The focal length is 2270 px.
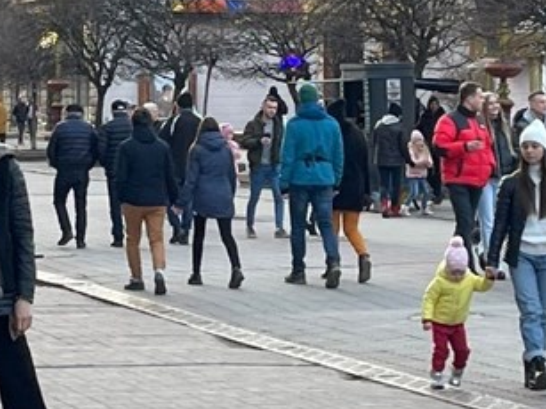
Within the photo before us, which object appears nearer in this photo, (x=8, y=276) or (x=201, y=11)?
(x=8, y=276)

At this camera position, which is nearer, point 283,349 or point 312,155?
point 283,349

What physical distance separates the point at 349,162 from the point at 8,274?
1209 centimetres

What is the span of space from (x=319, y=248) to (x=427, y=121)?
5.79 meters

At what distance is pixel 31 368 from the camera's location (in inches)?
364

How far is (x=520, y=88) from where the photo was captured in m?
41.8

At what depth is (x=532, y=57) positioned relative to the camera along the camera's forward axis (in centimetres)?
3624

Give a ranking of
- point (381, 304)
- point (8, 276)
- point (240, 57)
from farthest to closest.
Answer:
1. point (240, 57)
2. point (381, 304)
3. point (8, 276)

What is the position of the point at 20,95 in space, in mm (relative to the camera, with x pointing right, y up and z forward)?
(-7500, 3250, 67255)

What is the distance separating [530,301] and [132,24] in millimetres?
39137

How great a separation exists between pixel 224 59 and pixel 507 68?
64.8 ft

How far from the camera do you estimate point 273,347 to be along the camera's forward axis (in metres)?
15.6

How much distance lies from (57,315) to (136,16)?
113 ft

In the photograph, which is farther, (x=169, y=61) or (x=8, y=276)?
(x=169, y=61)

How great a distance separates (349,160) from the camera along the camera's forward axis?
2107 centimetres

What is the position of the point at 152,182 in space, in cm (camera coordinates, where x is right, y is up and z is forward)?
(-107, 20, 2006)

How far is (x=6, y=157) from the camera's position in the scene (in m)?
9.14

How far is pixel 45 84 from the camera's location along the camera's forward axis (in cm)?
6167

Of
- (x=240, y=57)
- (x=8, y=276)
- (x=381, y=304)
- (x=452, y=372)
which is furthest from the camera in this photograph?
(x=240, y=57)

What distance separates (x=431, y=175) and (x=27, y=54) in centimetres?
3000

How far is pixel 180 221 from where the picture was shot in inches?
1015

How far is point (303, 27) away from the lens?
4448 centimetres

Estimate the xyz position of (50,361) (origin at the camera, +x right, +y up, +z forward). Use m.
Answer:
(-1.43, -1.02, 14.59)
